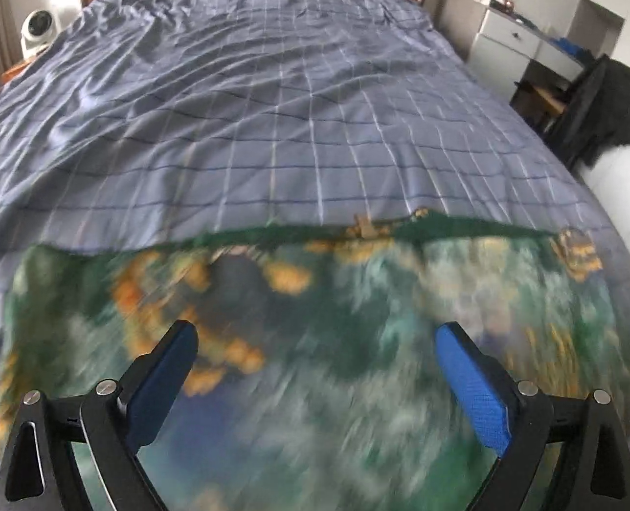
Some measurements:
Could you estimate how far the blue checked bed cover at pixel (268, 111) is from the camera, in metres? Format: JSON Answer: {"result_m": 0.378}
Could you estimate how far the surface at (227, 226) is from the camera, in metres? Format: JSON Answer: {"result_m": 0.273}
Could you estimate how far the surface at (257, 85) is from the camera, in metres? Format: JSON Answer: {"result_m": 0.416}
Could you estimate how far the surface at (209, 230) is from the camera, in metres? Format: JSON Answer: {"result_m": 0.268}
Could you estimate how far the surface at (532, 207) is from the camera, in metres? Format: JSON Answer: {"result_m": 0.350}
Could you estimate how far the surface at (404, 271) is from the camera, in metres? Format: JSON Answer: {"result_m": 0.206}
